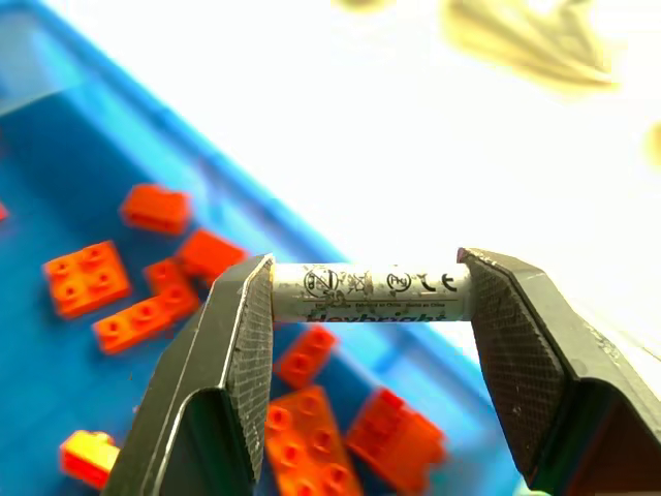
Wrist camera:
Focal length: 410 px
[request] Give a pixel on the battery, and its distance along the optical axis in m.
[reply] (367, 293), 0.094 m
